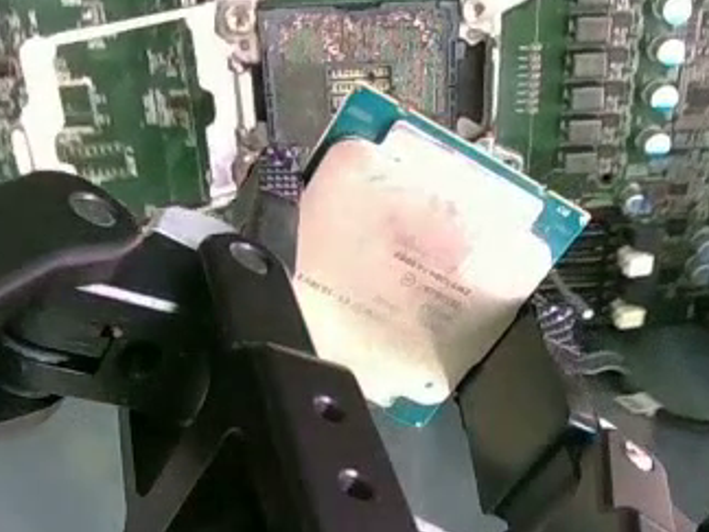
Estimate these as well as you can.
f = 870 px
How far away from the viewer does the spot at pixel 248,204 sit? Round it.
Approx. 14cm.
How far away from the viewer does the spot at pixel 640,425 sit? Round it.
Approx. 27cm.
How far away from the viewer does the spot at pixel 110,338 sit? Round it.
Approx. 10cm.
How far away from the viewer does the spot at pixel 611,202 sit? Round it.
Approx. 29cm.
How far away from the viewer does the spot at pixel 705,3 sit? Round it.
Approx. 26cm.
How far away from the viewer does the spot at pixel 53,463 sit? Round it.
Approx. 27cm.
